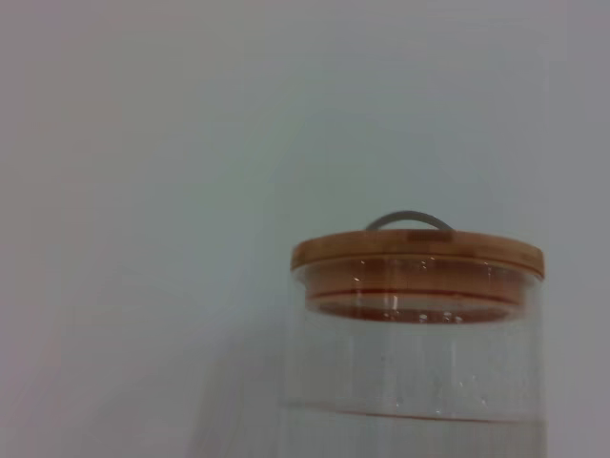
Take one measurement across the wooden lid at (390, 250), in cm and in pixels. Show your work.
True size ~ 13.2 cm
Edges: (295, 247), (543, 255)
Size in pixels = sqrt((543 - 295)**2 + (255 - 247)**2) = 248 px
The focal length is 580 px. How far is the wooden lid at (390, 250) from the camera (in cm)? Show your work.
Depth = focal length * true size / size in pixels = 580 * 13.2 / 248 = 30.9 cm
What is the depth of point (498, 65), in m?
0.53
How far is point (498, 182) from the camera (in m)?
0.50
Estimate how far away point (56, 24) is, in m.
0.47
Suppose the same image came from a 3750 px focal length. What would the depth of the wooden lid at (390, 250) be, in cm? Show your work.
Depth = focal length * true size / size in pixels = 3750 * 13.2 / 248 = 199.6 cm
